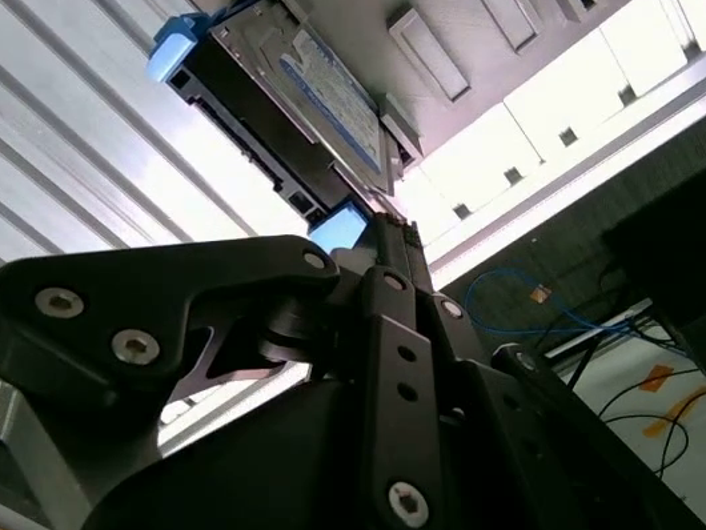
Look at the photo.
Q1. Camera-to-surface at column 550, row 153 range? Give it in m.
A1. 0.334 metres

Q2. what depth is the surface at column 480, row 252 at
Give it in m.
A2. 0.369 metres

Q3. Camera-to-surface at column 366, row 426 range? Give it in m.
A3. 0.074 metres

